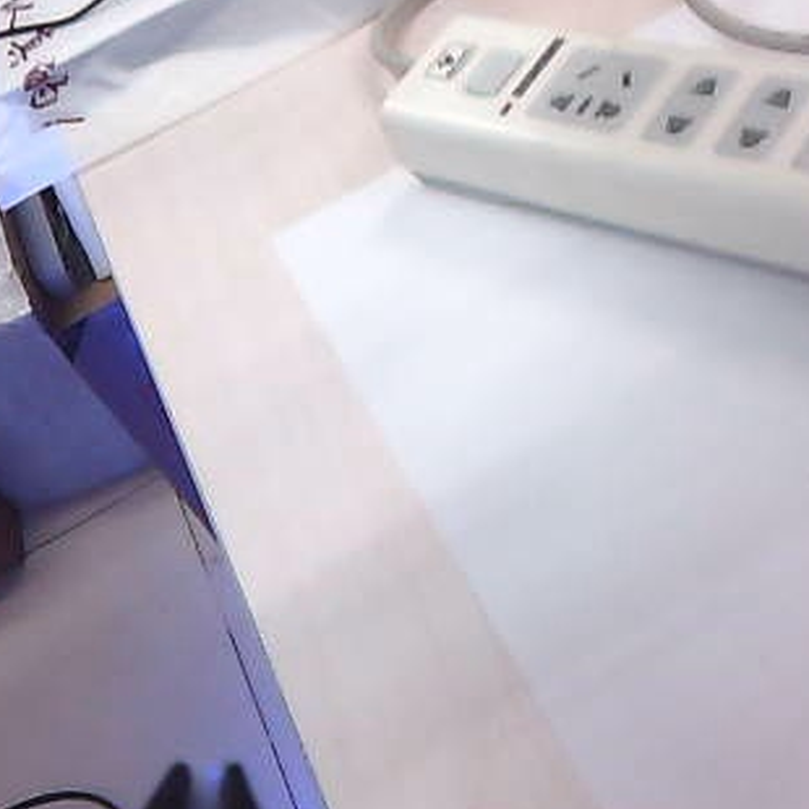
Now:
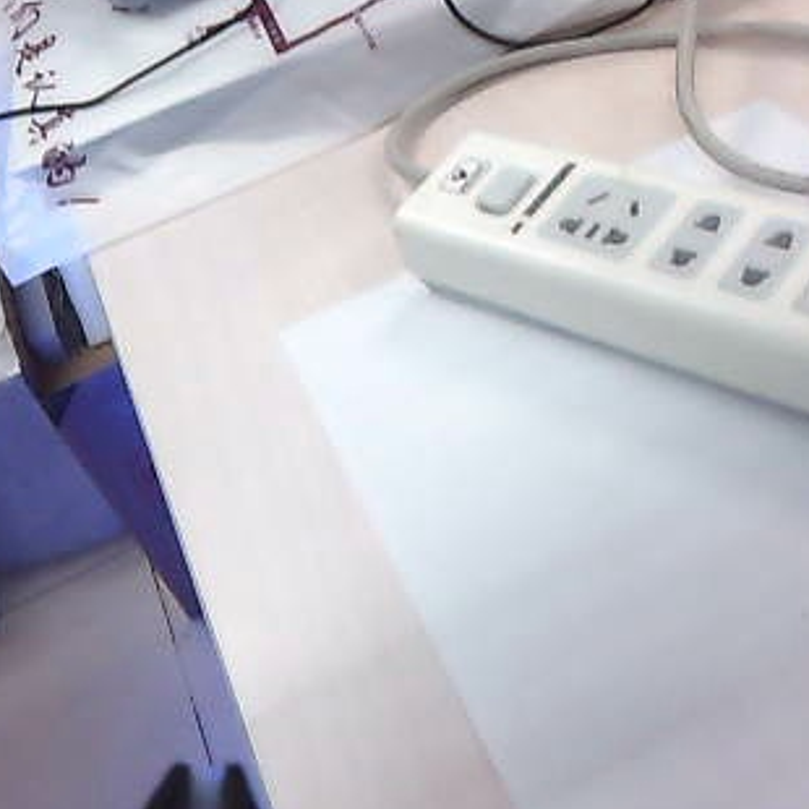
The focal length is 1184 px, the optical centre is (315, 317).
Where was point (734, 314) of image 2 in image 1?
[733, 178]
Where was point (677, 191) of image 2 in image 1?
[670, 59]
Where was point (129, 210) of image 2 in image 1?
[115, 126]
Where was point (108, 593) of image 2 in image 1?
[137, 524]
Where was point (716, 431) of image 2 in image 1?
[719, 301]
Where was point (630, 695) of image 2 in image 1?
[639, 567]
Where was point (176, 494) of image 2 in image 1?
[175, 403]
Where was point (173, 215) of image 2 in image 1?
[159, 127]
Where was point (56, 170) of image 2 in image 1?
[39, 92]
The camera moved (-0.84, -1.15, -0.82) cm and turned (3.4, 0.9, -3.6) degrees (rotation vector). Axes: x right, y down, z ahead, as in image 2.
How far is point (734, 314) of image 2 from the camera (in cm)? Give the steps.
Same point in image 1: (733, 178)
Lens distortion: small
Without the rotation = (733, 178) rotated by (-3.4, -0.9, 3.6) degrees = (716, 275)
Disparity in y = 275 - 314 = -39 px
Pixels from centre = 275 - 317 = -42 px
Depth = (focal length × move down - pixels from centre × move ahead) / disparity = (1184 × (-1.15) - (-42) × (-0.82)) / (-39) = (-1361.6 - 34.44) / (-39) = -1396.04 / (-39) = 35.8 cm
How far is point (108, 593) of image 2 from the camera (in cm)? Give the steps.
Same point in image 1: (137, 524)
Lens distortion: small
Without the rotation = (137, 524) rotated by (-3.4, -0.9, 3.6) degrees = (101, 585)
Disparity in y = 585 - 593 = -8 px, too small to triangulate
Depth ≈ 144.5 cm
